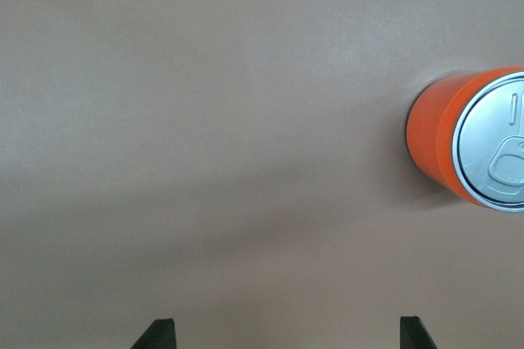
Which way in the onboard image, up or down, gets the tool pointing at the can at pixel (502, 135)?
up
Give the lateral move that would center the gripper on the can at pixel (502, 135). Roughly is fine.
231 mm to the right
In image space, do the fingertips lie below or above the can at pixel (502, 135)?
below
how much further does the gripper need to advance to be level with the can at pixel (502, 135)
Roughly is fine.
282 mm
